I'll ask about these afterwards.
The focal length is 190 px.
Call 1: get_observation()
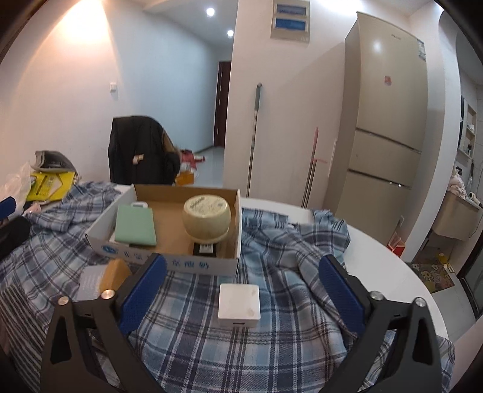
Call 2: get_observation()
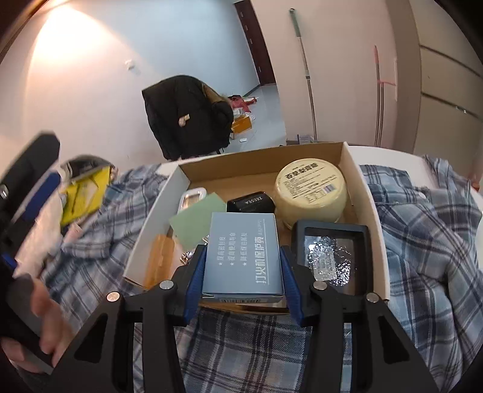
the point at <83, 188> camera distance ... 414 millimeters
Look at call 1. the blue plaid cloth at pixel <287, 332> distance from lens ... 166 millimeters
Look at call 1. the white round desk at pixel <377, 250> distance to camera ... 300 millimeters
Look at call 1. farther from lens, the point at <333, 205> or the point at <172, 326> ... The point at <333, 205>
